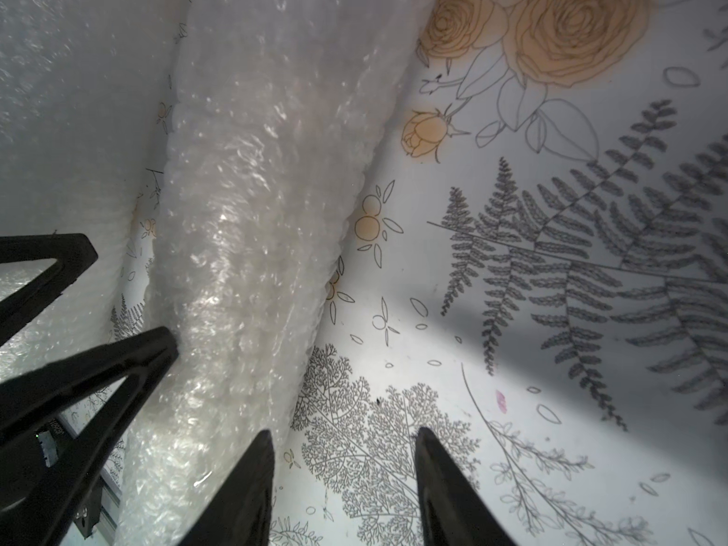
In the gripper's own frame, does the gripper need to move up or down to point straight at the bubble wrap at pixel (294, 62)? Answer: up
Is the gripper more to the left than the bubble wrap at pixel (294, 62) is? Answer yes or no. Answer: no
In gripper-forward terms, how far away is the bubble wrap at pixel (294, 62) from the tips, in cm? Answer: 5.8 cm
